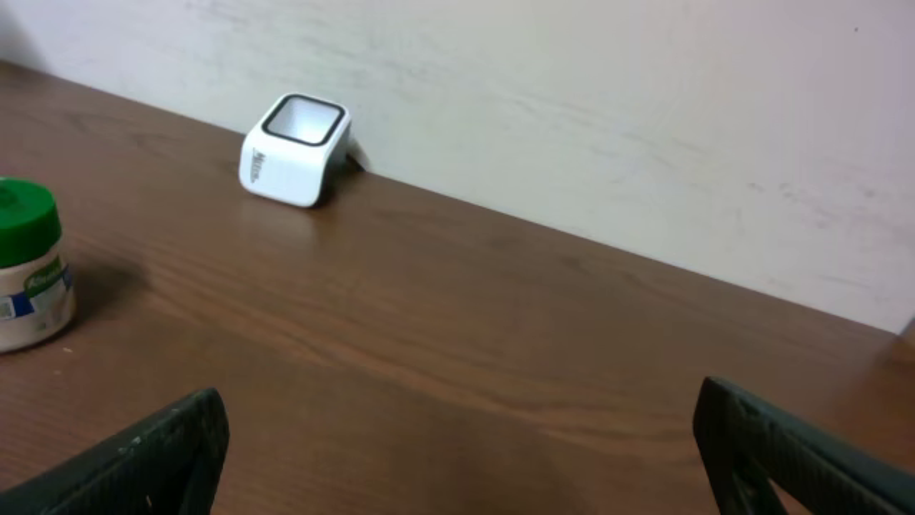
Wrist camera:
In order to align with the green lid at (x=30, y=222), should the arm translate left or right? Return JSON.
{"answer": "left"}
How far are the tips of the gripper jaws from the jar at (x=36, y=281) in centimeters? Return JSON.
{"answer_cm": 28.3}
Forward distance along the approach axis, fingertips to the green lid at (x=30, y=222) in centimeters? Return JSON.
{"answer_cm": 15.7}
